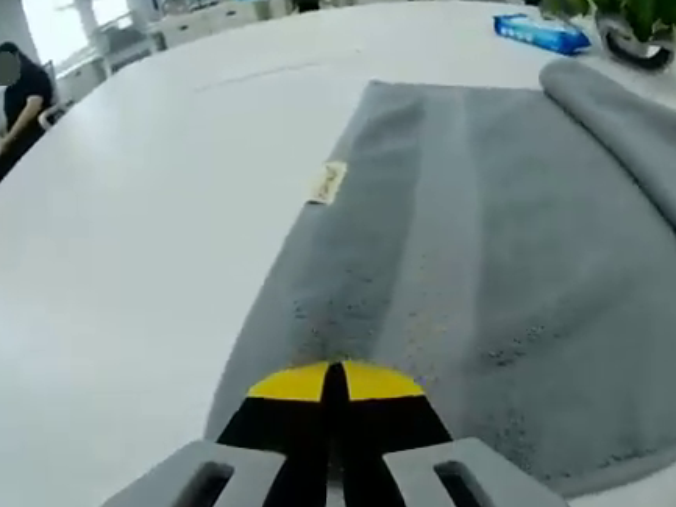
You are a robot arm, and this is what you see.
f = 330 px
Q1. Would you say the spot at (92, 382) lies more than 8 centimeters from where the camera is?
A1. yes

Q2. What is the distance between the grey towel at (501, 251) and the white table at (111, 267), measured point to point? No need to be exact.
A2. 24 centimeters

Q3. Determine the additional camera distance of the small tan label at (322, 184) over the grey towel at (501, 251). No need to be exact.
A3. 6 centimeters

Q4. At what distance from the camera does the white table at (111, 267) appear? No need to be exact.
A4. 19 centimeters

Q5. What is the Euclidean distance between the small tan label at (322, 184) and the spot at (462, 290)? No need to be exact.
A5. 12 centimeters

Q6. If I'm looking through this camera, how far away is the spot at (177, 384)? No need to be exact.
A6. 13 centimeters

